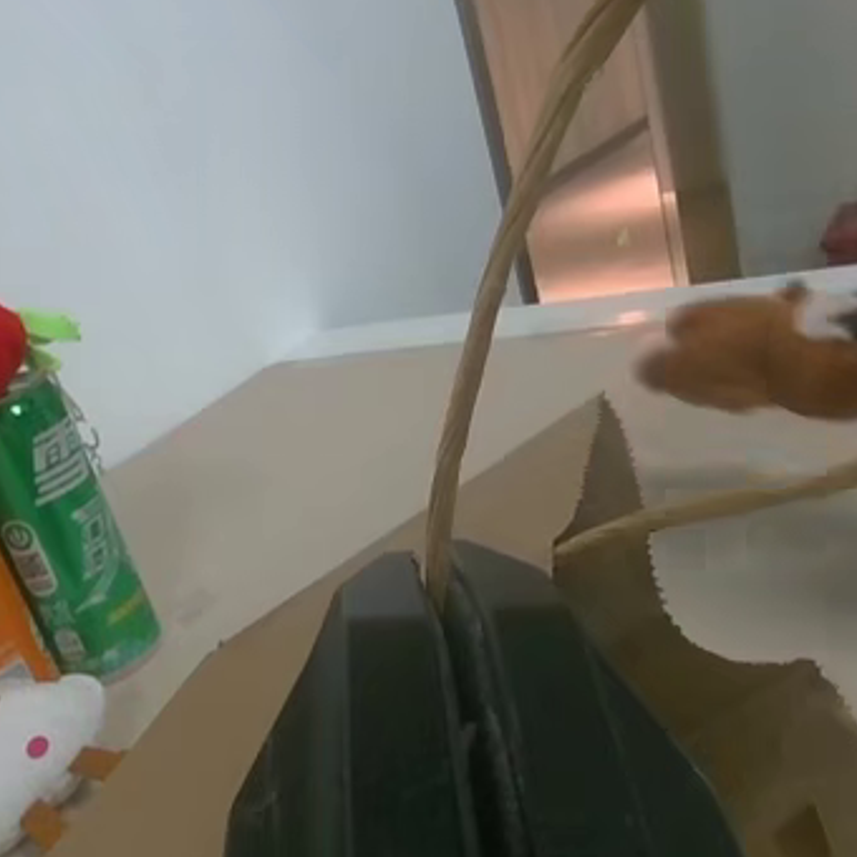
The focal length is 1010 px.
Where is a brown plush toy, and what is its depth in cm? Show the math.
Position in the image: (737, 354)
Endpoints: (776, 407), (787, 289)
Apparent size = sqrt((787 - 776)^2 + (407 - 289)^2) = 119 px
True size: about 4.6 cm
Distance from the camera = focal length * true size / apparent size = 1010 * 4.6 / 119 = 39.0 cm
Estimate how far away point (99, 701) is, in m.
0.41
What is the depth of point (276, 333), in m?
0.91
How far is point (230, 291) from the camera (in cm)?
87.1
